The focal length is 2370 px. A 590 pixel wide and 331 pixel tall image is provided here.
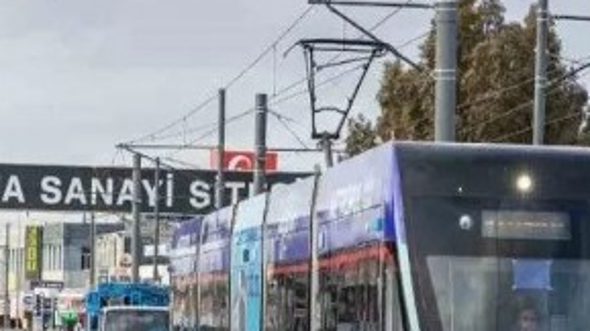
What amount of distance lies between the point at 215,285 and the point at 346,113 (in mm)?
6961

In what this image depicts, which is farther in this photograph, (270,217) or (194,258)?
(194,258)

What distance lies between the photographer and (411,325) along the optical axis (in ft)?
69.6

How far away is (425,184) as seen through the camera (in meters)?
21.8

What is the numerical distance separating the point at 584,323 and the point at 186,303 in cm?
1820

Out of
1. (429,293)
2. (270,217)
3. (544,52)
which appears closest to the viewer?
(429,293)

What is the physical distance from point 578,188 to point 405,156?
164 cm

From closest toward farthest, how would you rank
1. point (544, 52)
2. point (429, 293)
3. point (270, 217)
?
point (429, 293) → point (270, 217) → point (544, 52)

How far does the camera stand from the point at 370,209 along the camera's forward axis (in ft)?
74.7

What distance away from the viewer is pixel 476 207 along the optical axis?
2177 centimetres

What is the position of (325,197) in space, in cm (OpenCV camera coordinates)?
(33, 35, 2592)

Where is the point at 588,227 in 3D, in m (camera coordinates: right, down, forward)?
(2.70, 0.57, 21.82)

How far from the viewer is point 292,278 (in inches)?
1096

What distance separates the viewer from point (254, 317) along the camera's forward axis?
3097 cm

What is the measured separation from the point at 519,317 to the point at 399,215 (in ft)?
4.71

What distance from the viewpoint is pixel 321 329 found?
83.4 ft

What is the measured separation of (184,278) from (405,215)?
18.3 metres

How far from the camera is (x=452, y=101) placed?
3128cm

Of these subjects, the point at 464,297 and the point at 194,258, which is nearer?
the point at 464,297

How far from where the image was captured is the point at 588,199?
21964 mm

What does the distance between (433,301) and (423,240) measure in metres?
0.61

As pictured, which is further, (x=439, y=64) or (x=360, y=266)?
(x=439, y=64)

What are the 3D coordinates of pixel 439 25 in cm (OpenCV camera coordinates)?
(189, -182, 3102)
